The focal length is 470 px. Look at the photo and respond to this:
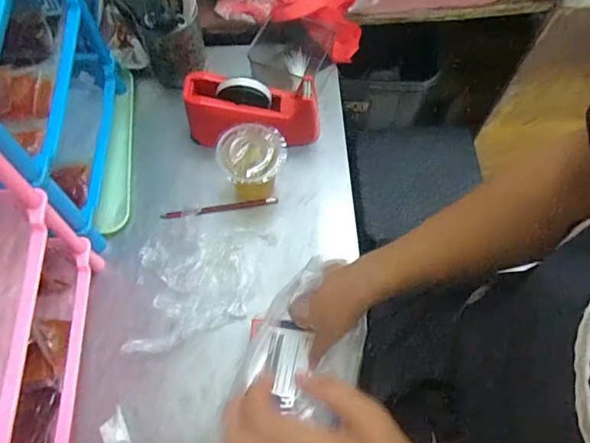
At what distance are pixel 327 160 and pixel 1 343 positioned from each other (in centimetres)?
48.9

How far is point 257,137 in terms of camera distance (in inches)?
25.63

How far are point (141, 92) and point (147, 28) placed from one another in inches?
6.13

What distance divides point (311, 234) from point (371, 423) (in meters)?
0.412

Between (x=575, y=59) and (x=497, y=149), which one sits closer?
(x=575, y=59)

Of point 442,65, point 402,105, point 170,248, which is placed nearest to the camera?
point 170,248

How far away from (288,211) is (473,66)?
0.555 metres

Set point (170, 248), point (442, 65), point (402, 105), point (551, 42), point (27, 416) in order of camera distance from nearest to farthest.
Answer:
point (27, 416), point (170, 248), point (551, 42), point (442, 65), point (402, 105)

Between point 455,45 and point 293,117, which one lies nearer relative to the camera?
point 293,117

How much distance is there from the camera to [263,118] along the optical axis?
70.5 cm

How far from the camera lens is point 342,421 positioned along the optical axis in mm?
291

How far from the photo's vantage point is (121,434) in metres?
0.573

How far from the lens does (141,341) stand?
0.596 meters

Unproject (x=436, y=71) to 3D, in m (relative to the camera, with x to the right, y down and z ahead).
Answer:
(0.301, -0.321, 1.013)

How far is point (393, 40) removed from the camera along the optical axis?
954 mm

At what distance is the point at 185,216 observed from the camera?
69.9cm

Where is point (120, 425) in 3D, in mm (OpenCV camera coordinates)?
(-213, 249, 579)

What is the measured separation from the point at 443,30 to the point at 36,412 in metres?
0.898

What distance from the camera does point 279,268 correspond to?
0.670 m

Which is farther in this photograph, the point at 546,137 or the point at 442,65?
the point at 546,137

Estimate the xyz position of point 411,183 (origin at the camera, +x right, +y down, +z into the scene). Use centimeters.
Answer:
(25.8, -8.4, 104.8)

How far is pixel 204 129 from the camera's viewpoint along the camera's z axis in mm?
722

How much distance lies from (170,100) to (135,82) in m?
0.064
